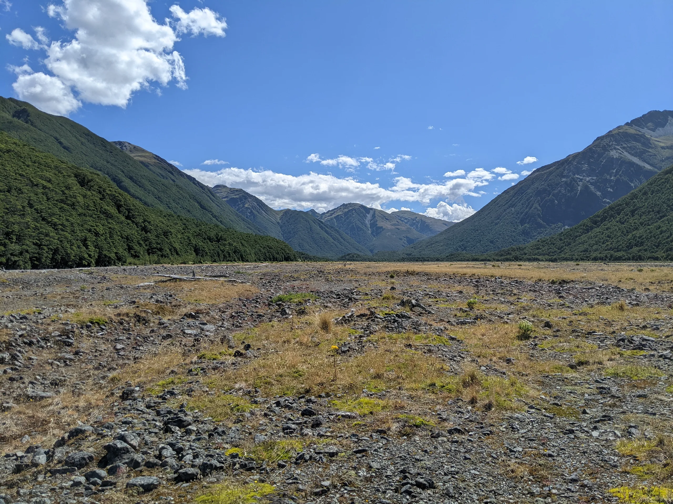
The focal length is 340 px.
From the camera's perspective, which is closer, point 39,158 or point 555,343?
point 555,343

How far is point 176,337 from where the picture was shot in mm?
16828

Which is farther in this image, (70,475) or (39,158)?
(39,158)

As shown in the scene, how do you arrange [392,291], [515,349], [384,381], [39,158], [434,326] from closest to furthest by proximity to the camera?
[384,381] → [515,349] → [434,326] → [392,291] → [39,158]

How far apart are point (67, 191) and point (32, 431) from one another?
7820 centimetres

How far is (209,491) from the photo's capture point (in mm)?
5660

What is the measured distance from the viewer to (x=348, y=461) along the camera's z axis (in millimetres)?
6703

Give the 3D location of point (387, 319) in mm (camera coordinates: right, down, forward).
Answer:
(2877, 3799, 19344)

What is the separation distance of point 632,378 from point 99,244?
240ft

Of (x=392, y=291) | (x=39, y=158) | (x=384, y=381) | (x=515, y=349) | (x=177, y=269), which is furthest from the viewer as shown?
(x=39, y=158)

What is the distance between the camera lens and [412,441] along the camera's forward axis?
7457 mm

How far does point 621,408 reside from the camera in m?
8.90

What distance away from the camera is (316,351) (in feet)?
47.2

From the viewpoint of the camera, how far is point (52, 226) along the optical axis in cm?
5619

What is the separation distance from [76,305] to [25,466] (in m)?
17.2

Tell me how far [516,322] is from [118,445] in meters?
19.8

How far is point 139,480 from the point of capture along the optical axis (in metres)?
5.77

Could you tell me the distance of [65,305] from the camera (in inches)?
787

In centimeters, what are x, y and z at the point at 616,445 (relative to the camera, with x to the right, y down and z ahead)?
(575, 397, 701)

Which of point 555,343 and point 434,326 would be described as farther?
point 434,326

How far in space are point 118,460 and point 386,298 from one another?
22028 millimetres

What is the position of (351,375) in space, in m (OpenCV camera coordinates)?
(0.50, 4.14, 11.45)

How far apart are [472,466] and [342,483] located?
2.55m
